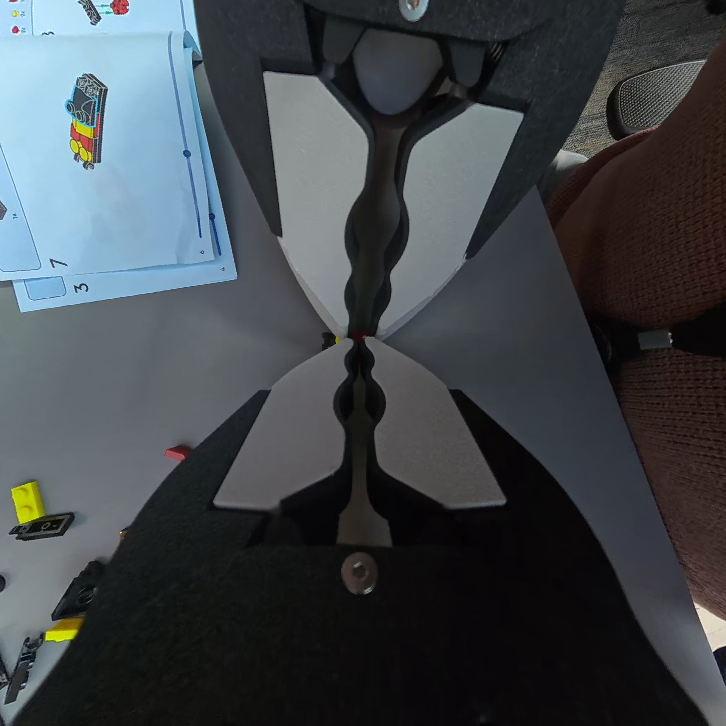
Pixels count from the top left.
Tell me how much more distant the surface at (570, 313) is than the surface at (354, 170). Answer: The surface at (570, 313) sits 3.2 inches further back.
Say the depth of the surface at (554, 400). Answer: 6.3 inches or so.
How do the surface at (396, 519) and the surface at (290, 241) compare, which is closer to the camera? Answer: The surface at (396, 519), I think.
depth from camera for the surface at (440, 347) Answer: Approximately 6.3 inches.
